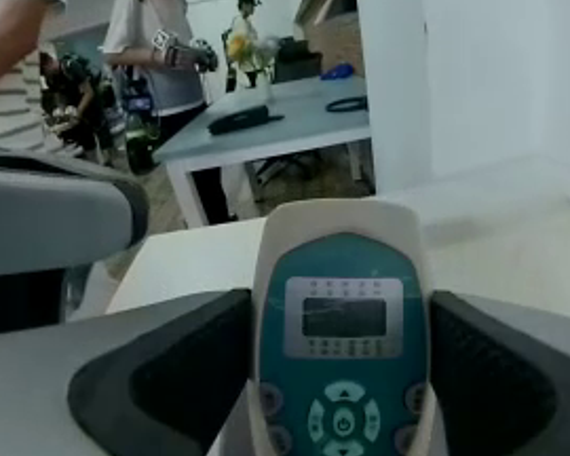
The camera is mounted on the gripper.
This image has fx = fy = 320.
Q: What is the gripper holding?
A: A teal and off-white remote control.
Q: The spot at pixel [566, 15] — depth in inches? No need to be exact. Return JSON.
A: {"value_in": 10}
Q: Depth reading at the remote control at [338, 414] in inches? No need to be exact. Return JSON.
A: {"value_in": 4}
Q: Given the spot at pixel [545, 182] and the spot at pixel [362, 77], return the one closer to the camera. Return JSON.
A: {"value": "spot at pixel [545, 182]"}
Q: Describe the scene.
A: A gripper is in the foreground with a teal and off-white remote between its dark pads, above a pale surface. Behind it is a room with a light-topped table holding flowers and a few dark objects. Several people are in the background, one of them standing near the table.
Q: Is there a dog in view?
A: No, none visible.
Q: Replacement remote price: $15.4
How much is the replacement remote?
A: The replacement remote costs $15.4.
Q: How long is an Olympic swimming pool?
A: 50 metres.
